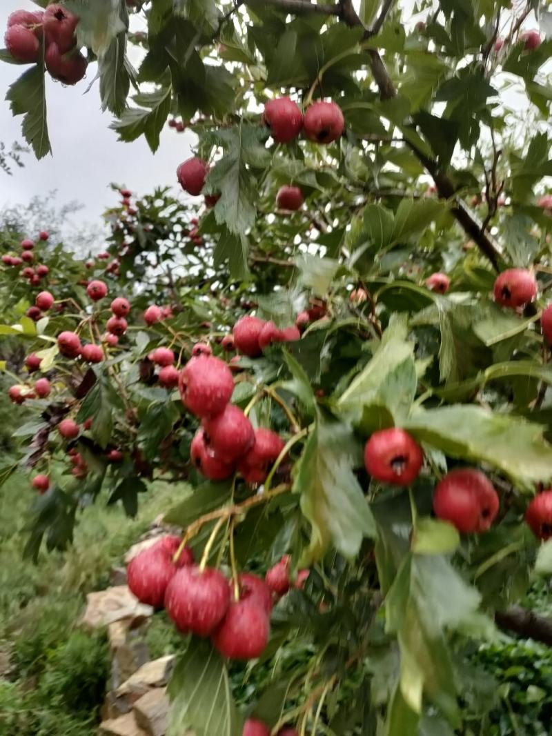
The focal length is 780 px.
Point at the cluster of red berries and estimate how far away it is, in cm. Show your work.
Location: (52, 39)
Edge pixels: (11, 14), (85, 72)
Size in pixels = √((85 − 11)² + (72 − 14)²) = 94 px
True size ≈ 4.5 cm
Distance = focal length × true size / size in pixels = 780 × 4.5 / 94 = 37.3 cm
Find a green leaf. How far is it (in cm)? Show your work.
Location: (331, 492)
Edge pixels: (321, 417), (343, 554)
Size in pixels = √((343 − 321)² + (554 − 417)²) = 139 px
True size ≈ 4.7 cm
Distance = focal length × true size / size in pixels = 780 × 4.7 / 139 = 26.4 cm
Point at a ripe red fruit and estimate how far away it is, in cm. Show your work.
Location: (197, 600)
Edge pixels: (192, 633), (204, 570)
Size in pixels = √((204 − 192)² + (633 − 570)²) = 64 px
True size ≈ 2.3 cm
Distance = focal length × true size / size in pixels = 780 × 2.3 / 64 = 28.0 cm
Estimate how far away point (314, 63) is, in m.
0.409
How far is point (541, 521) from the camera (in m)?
0.285
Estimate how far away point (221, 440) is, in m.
0.297
